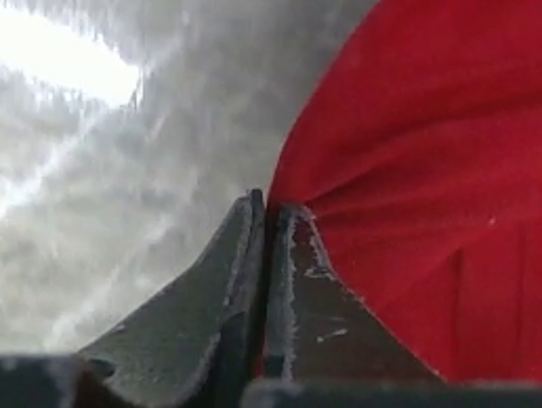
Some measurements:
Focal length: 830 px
> Distance of the spot at [164, 310] from the lens?
Estimated at 9.6 cm.
> Which is closest to the camera between the spot at [303, 348] and the spot at [303, 22]?
The spot at [303, 348] is closer.
> Let me know whether the spot at [30, 32] is farther from the camera than 8.7 cm. Return a boolean.
True
> If I'm looking through this camera, how far away is the spot at [232, 181]?
23.8 cm from the camera.
